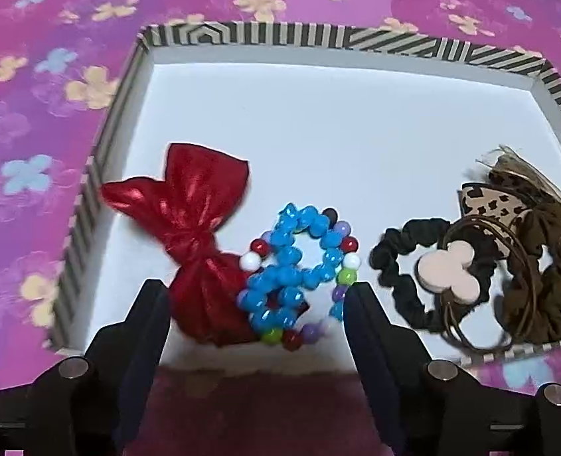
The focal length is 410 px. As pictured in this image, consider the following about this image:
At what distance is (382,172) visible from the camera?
240mm

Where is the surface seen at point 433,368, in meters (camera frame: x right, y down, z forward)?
(0.033, 0.031, 0.080)

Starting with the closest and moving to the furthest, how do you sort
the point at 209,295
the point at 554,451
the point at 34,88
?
the point at 554,451
the point at 209,295
the point at 34,88

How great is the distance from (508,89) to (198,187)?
10.78 inches

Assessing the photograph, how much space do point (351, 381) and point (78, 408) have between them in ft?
0.440

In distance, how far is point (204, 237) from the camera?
0.188 m

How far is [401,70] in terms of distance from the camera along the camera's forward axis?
0.290m

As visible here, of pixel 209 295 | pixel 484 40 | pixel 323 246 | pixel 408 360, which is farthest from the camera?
pixel 484 40

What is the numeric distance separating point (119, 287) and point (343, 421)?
0.406 feet

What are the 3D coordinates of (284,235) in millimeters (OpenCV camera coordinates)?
(2, 3, 184)

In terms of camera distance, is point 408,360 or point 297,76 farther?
point 297,76

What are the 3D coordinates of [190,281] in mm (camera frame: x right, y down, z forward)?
(-38, 23, 169)

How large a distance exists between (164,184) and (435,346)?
15.4cm

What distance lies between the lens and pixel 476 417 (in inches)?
2.60

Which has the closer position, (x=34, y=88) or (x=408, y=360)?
(x=408, y=360)

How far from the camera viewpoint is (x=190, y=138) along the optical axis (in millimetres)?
243

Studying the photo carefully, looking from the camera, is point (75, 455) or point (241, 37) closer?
point (75, 455)

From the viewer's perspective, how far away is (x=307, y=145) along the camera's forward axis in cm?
24.6

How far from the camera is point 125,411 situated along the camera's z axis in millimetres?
74

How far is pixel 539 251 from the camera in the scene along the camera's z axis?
0.195 meters

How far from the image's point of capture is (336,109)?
0.871 ft

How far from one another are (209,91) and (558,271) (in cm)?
24.8

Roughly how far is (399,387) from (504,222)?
181 millimetres
